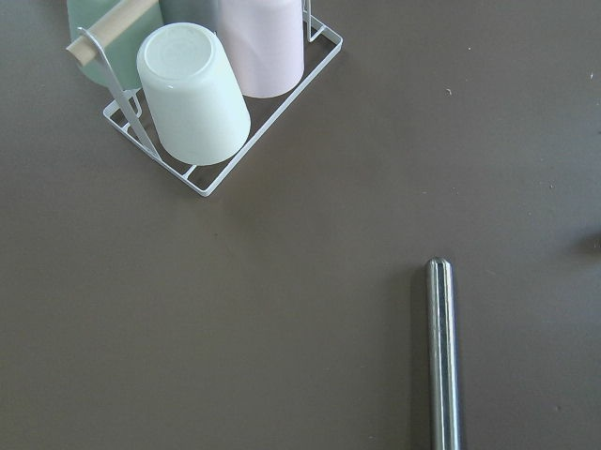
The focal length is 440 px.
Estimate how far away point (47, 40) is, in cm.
45.7
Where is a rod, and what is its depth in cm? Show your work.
Position in the image: (441, 302)
Endpoints: (430, 354), (455, 353)
Apparent span = √((455 - 430)² + (354 - 353)²) = 25 px
Physical span ≈ 2.2 cm
Distance = focal length × physical span / apparent span = 440 × 2.2 / 25 = 38.7 cm
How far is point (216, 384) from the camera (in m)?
0.385
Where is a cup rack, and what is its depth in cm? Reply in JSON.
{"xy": [126, 112], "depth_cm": 35.3}
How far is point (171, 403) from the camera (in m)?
0.378
